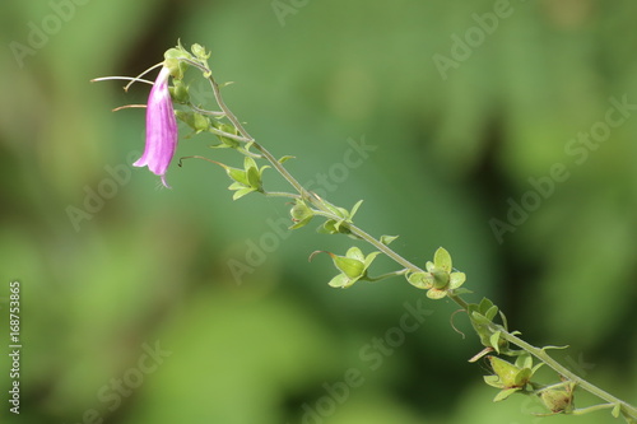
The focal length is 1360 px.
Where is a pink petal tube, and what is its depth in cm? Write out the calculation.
Position in the image: (159, 129)
Endpoints: (162, 182), (163, 68)
Span in pixels = sqrt((163 - 162)^2 + (182 - 68)^2) = 114 px
True span: about 4.3 cm
Distance = focal length * true span / span in pixels = 1360 * 4.3 / 114 = 51.3 cm
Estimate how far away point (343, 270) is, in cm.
50.9
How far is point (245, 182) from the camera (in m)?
0.53
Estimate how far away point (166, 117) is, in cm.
50.5
